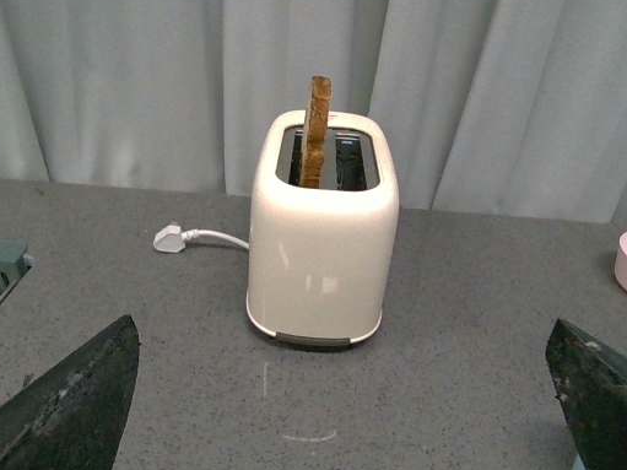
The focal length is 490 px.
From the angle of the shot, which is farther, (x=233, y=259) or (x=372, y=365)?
(x=233, y=259)

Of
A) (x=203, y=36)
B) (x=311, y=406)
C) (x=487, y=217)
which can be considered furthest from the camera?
(x=487, y=217)

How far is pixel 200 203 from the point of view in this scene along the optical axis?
711 millimetres

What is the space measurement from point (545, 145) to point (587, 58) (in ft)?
0.386

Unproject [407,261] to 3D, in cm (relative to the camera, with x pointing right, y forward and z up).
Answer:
(11.9, 62.5, -3.4)

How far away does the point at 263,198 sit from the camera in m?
0.415

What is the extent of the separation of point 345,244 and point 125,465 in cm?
24.6

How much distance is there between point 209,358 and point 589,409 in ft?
1.351

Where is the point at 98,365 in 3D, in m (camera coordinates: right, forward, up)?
(-0.036, 0.079, -0.022)

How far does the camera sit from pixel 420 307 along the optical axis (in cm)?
55.2

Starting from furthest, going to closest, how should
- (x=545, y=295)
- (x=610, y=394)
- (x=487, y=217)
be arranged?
(x=487, y=217) > (x=545, y=295) > (x=610, y=394)

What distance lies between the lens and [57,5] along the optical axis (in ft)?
2.012

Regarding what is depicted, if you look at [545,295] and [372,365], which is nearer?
[372,365]

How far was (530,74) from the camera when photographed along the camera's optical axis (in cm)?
62.0

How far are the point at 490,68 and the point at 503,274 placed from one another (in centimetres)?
25.5

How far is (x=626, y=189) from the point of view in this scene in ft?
2.397

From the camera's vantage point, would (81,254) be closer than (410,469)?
No

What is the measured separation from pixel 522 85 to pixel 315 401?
1.535ft

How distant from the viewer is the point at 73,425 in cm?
7.2

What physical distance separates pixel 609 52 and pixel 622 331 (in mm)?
338

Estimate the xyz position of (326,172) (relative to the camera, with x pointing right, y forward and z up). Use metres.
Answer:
(0.012, 0.446, 0.056)

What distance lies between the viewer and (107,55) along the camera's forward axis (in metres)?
0.645

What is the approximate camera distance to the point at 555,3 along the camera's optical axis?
57.6 centimetres
